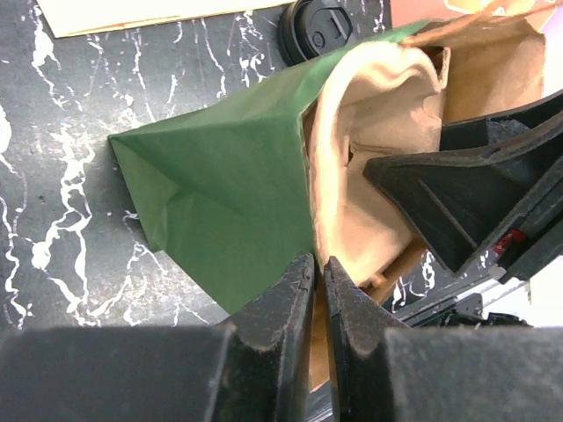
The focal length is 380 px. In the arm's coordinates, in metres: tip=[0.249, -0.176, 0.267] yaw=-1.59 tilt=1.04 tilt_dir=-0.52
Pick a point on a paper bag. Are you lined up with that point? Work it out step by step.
Paper bag: pixel (253, 195)
Where the gripper would land if lowered straight down: (252, 248)
Gap right in the picture: about -0.007 m
Gap up in the picture: about 0.026 m
Picture right, in the arm's axes = (cos(yaw), sin(yaw)) = (cos(-1.59), sin(-1.59)) = (-0.019, -1.000)
Picture up, in the arm's axes = (-sin(yaw), cos(yaw)) = (1.000, -0.019)
Move = gap right * picture right + gap up * picture up = -0.007 * (-0.019, -1.000) + 0.026 * (1.000, -0.019) = (0.026, 0.007) m
Goal = tip + move = (0.249, -0.176) + (0.026, 0.007) = (0.275, -0.169) m
Distance to move = sqrt(0.026^2 + 0.007^2) = 0.027 m
Lined up (within 0.02 m)? 0.027 >= 0.02, so no
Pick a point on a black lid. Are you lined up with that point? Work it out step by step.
Black lid: pixel (315, 26)
Where the gripper would land if lowered straight down: (252, 248)
Gap right in the picture: about 0.160 m
Gap up in the picture: about 0.214 m
Picture right, in the arm's axes = (cos(yaw), sin(yaw)) = (cos(-1.59), sin(-1.59)) = (-0.019, -1.000)
Picture up, in the arm's axes = (-sin(yaw), cos(yaw)) = (1.000, -0.019)
Move = gap right * picture right + gap up * picture up = 0.160 * (-0.019, -1.000) + 0.214 * (1.000, -0.019) = (0.211, -0.164) m
Goal = tip + move = (0.249, -0.176) + (0.211, -0.164) = (0.460, -0.340) m
Distance to move = sqrt(0.211^2 + (-0.164)^2) = 0.267 m
Lined up (within 0.02 m)? 0.267 >= 0.02, so no
